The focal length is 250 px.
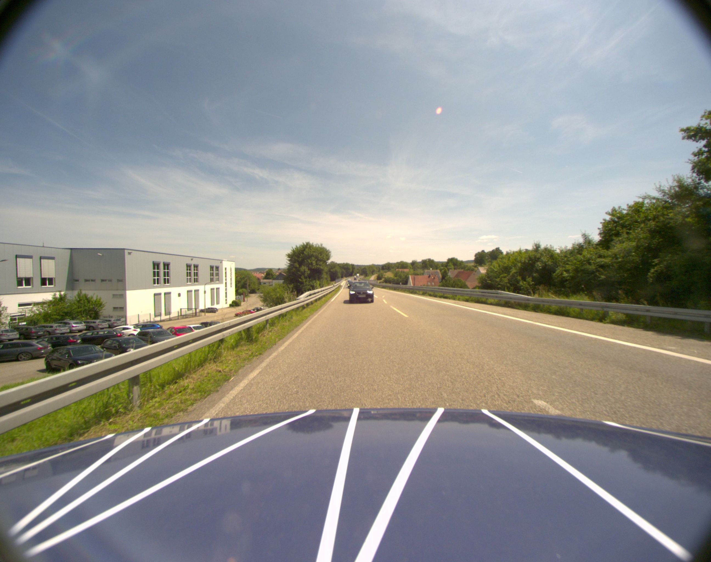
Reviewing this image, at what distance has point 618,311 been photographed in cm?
900

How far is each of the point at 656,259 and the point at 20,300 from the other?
240 ft

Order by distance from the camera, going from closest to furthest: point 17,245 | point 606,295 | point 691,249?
point 691,249 < point 606,295 < point 17,245

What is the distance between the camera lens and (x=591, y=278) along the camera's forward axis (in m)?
15.8

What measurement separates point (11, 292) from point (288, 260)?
42.0m

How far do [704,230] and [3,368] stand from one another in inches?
1542

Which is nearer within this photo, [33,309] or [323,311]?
[323,311]

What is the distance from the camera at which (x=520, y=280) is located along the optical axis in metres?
23.8

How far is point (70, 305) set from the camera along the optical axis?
37176mm

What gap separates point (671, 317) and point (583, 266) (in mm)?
11317

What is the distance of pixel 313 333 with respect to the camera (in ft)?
26.5

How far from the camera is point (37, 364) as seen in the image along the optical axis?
58.0ft

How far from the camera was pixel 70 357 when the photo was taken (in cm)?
1460

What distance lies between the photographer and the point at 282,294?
138ft

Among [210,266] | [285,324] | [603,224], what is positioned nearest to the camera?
[285,324]

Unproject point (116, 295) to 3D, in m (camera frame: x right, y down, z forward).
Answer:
(-46.08, 2.28, 47.85)

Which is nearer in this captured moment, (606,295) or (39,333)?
(606,295)

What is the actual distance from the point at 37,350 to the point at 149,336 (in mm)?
6758

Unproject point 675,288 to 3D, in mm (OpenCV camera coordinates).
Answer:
(12167, 186, 9542)

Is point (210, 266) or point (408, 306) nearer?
point (408, 306)

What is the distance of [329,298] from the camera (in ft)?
76.0

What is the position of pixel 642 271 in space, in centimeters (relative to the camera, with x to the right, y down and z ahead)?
(1301, -56, 1138)

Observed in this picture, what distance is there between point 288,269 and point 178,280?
32585 mm
